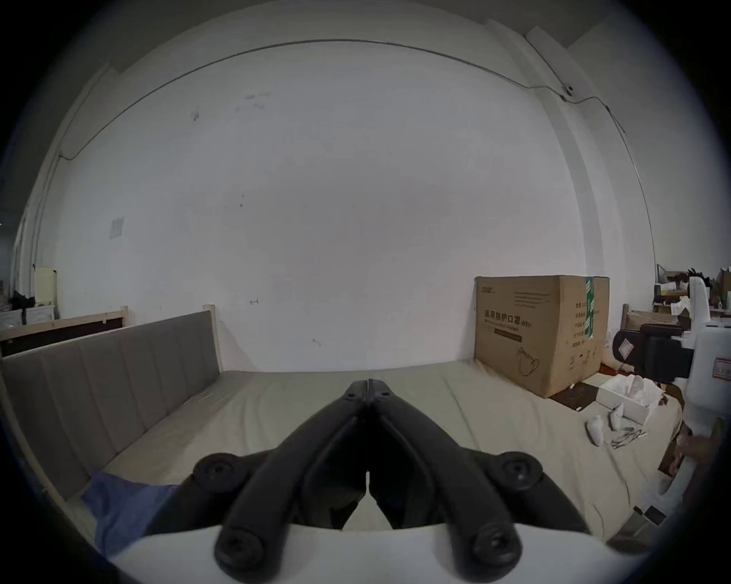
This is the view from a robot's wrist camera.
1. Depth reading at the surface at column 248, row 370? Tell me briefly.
105.8 cm, roughly.
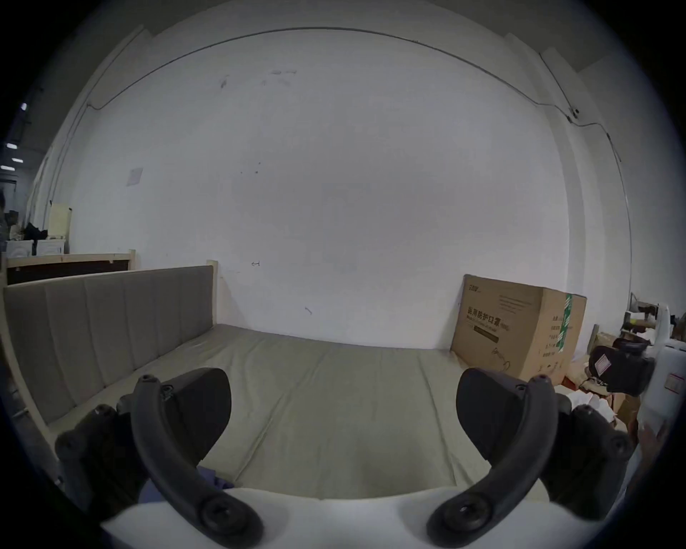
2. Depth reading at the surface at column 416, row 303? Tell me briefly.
113.7 cm, roughly.
